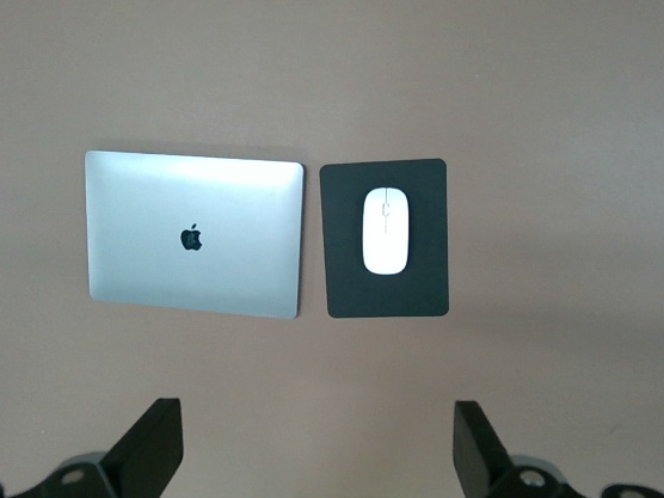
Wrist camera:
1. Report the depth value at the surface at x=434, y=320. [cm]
It's about 62.4 centimeters away.
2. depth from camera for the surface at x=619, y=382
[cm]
60.6 centimeters or so.
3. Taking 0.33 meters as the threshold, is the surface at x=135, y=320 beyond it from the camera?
Yes.
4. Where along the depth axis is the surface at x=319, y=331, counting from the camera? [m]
It's about 0.646 meters away.
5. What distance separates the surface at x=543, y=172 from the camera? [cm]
Maybe 57.8 centimeters.
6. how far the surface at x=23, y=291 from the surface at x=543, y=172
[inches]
roughly 29.6 inches
